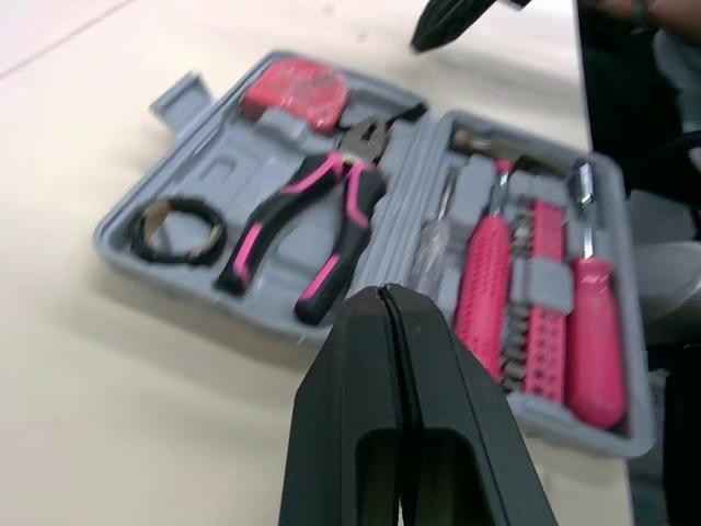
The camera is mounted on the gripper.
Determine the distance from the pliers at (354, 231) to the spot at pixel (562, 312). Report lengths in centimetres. 10.4
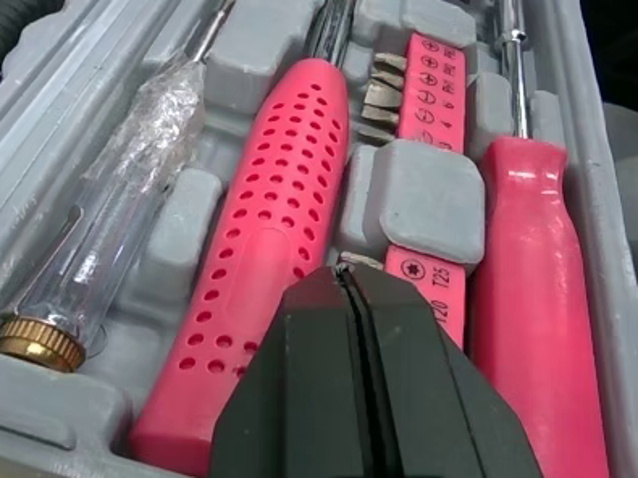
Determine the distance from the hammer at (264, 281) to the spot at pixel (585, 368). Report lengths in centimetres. 5.6
